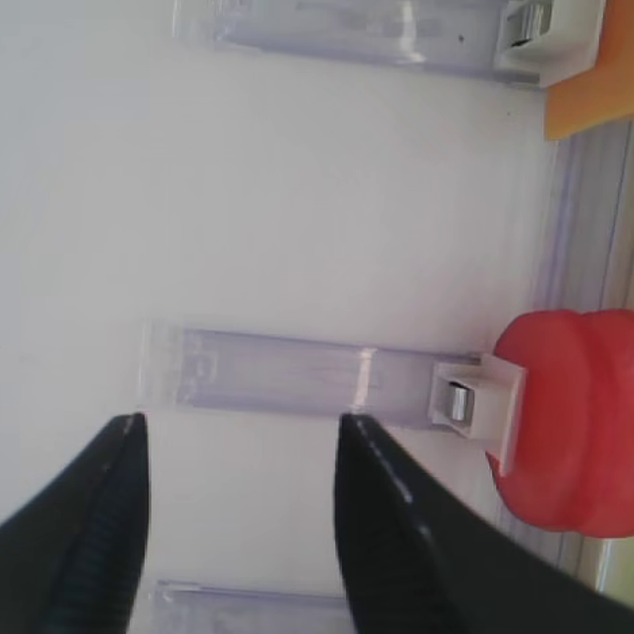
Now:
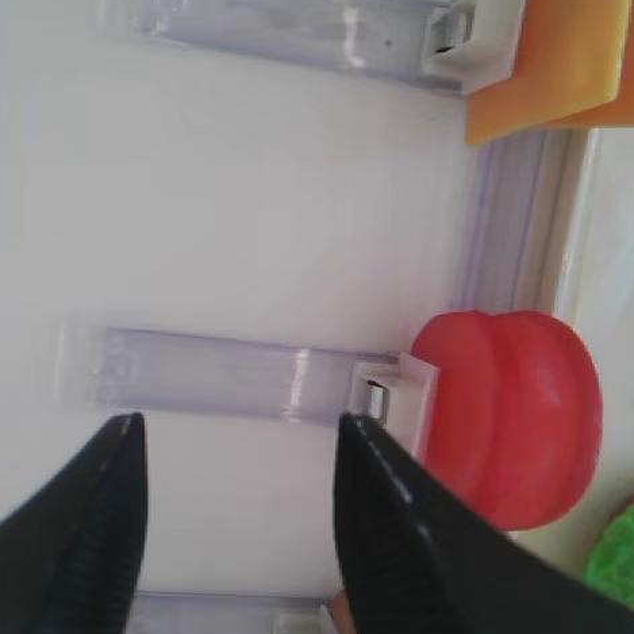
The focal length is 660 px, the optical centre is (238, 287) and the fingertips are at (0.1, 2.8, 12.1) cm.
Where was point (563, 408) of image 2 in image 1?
out of view
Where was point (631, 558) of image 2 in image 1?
out of view
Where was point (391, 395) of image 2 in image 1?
[475, 396]
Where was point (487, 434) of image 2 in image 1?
[581, 437]
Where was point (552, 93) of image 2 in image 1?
out of view
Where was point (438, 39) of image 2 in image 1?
[514, 33]
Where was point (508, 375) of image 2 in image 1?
[602, 375]
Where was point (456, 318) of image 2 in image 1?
[541, 317]
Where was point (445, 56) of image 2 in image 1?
[521, 49]
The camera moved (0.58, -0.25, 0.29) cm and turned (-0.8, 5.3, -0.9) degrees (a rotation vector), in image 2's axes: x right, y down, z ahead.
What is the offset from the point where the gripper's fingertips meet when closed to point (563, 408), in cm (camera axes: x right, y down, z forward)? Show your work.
Same point in image 1: out of view, so can't triangulate
Depth ≈ 22.3 cm
Right of the camera = (x - centre x) * depth / focal length = (563 - 238) * 22.3 / 660 = 11.0 cm
Down from the camera = (y - centre y) * depth / focal length = (408 - 287) * 22.3 / 660 = 4.1 cm
Offset = (right, down, depth) - fingertips = (11.0, 4.1, 22.3) - (0.1, 2.8, 12.1) = (10.9, 1.3, 10.2) cm
Would the fingertips close on that exact spot? no
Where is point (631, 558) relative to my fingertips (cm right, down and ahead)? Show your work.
Same point in image 1: out of view, so can't triangulate
Depth ≈ 29.7 cm
Right of the camera ≈ 17.5 cm
Down from the camera ≈ 12.1 cm
Offset = (right, down, depth) - fingertips = (17.5, 12.1, 29.7) - (0.1, 2.8, 12.1) = (17.4, 9.3, 17.6) cm
Would the fingertips close on that exact spot? no
